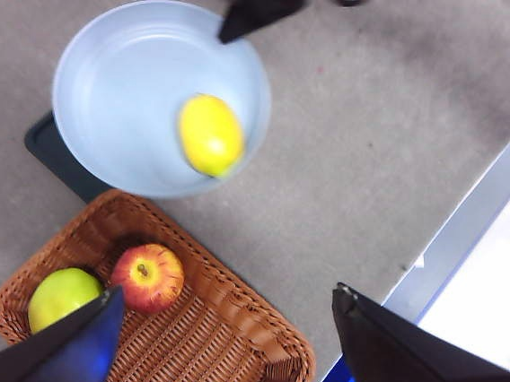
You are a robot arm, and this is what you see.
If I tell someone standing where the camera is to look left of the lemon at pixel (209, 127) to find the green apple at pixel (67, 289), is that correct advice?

Yes

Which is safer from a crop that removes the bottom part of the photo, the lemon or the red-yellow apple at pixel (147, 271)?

The lemon

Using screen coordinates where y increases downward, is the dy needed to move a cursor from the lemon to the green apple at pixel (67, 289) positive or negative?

Positive

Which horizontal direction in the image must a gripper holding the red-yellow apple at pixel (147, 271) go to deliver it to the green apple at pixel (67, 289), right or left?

Left

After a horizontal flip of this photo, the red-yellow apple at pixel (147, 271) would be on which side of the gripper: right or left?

Right

